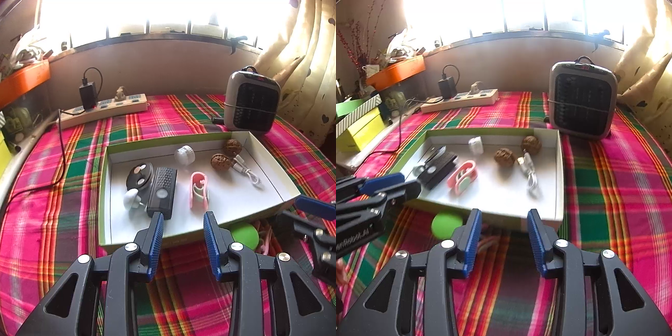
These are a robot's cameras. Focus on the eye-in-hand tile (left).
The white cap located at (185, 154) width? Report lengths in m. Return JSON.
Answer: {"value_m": 0.028}
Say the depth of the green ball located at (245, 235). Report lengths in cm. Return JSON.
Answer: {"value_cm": 13.5}
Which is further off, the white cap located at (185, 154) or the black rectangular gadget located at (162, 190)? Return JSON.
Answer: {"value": "white cap"}
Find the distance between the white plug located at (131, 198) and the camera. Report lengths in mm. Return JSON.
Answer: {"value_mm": 164}
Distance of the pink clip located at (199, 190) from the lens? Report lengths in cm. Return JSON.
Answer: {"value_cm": 18.9}
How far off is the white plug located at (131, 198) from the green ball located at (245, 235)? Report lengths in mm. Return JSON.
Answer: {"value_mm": 122}
